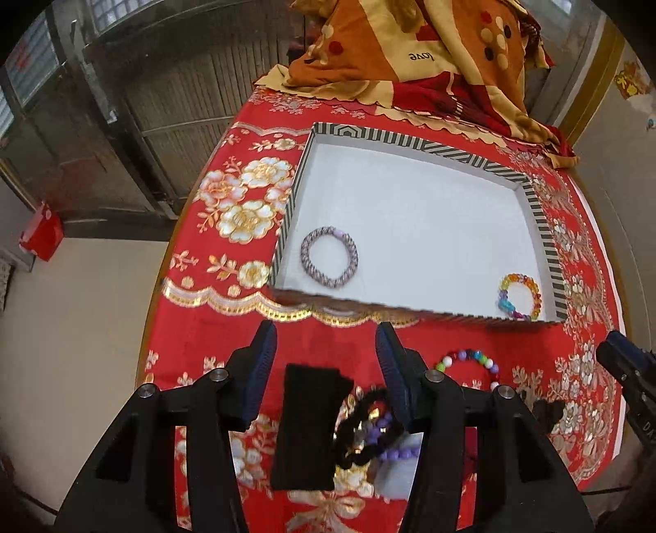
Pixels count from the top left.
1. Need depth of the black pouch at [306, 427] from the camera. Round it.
roughly 16 cm
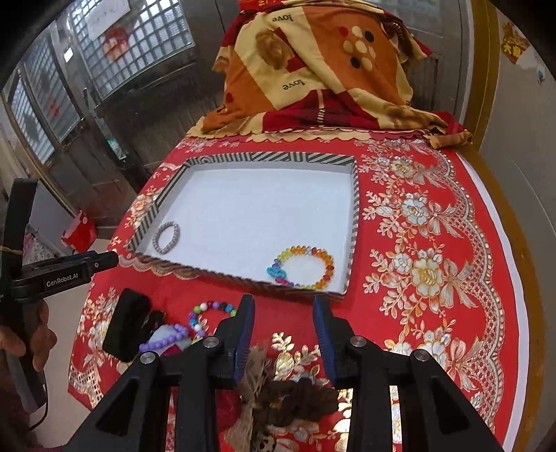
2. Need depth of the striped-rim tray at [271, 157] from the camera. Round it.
roughly 35 cm
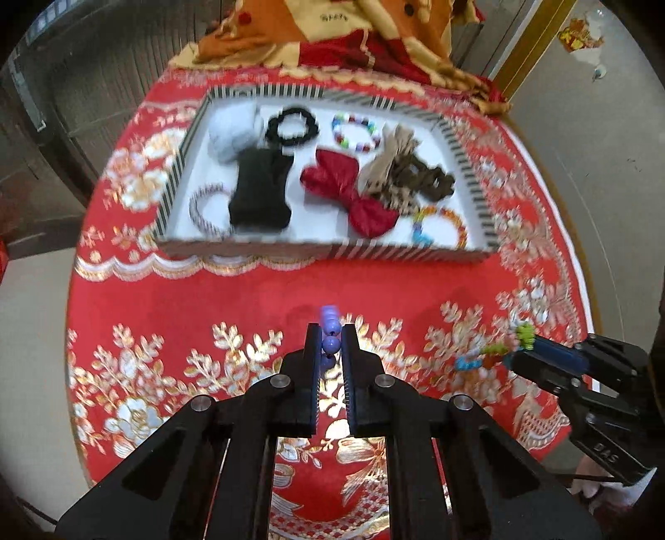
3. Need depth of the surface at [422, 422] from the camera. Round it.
roughly 6 cm
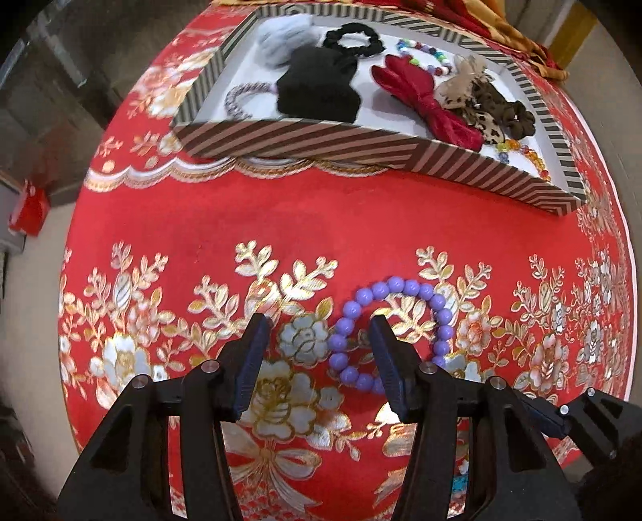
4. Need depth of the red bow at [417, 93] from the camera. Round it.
roughly 14 cm
